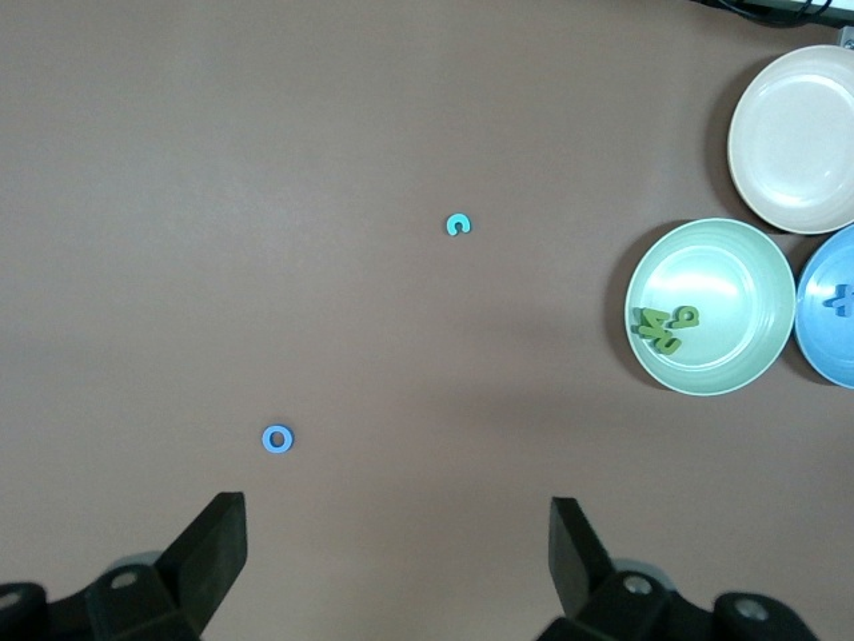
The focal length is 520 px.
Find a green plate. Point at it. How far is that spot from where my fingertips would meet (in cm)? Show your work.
Where the fingertips would meet: at (398, 522), depth ≈ 16.4 cm
Green plate: at (710, 299), depth ≈ 59.1 cm
Forward = object depth - fingertip depth = 59.1 - 16.4 = 42.7 cm
Right of the fingertips ≈ 33.2 cm
Down from the fingertips ≈ -9.3 cm
Straight-line distance = √(forward² + right² + down²) = √(42.7² + 33.2² + (-9.3)²) = 54.9 cm
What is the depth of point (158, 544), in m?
0.589
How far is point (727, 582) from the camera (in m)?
0.639
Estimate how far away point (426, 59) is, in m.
0.545
